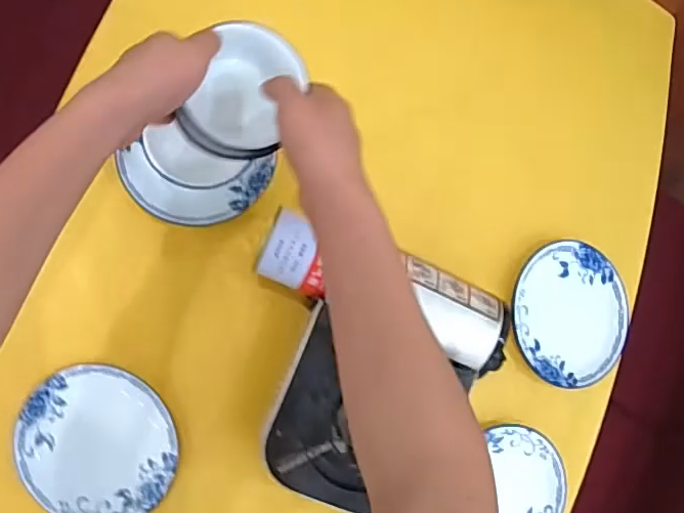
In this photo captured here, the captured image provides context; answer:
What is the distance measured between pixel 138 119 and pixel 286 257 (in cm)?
21.5

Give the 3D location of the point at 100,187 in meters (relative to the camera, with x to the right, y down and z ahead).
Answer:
(-0.238, -0.073, 0.599)

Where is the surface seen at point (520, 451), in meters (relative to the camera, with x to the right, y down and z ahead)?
(0.201, 0.204, 0.650)

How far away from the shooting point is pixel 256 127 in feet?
1.718

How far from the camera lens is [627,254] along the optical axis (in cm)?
72.1

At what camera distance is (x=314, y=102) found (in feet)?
1.451

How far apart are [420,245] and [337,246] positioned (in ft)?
0.855

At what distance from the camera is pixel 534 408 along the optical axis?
0.668 m

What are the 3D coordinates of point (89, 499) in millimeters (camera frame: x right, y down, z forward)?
(-238, 230, 538)

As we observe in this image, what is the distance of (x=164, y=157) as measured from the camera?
0.599 m

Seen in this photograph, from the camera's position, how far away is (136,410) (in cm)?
55.8

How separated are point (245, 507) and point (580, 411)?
1.300 ft

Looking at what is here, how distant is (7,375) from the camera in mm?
554

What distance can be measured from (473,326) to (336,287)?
212 millimetres

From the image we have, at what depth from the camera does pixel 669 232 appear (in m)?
1.097

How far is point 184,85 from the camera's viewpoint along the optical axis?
1.274 feet

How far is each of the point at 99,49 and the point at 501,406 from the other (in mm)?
580

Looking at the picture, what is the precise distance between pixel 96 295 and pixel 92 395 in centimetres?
9.9
